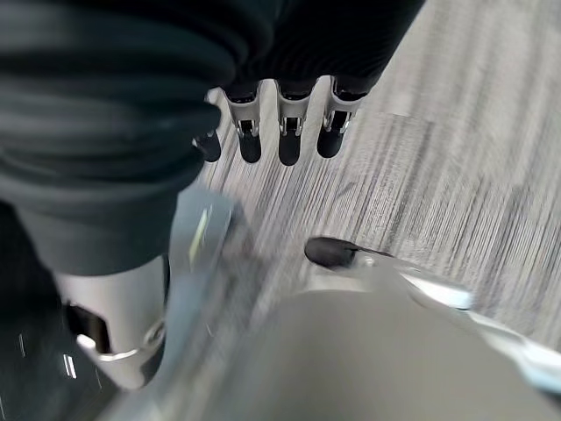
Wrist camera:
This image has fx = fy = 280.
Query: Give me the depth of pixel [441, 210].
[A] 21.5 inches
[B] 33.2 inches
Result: A
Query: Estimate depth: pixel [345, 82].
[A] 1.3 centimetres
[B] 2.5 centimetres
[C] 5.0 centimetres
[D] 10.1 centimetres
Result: D
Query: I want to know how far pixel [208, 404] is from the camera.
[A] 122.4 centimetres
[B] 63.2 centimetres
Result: B
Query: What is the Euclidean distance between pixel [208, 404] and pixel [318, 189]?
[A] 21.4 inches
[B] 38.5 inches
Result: A
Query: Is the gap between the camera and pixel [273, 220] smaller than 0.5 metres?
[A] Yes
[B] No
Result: B
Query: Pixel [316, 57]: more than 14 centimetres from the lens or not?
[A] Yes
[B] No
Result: B
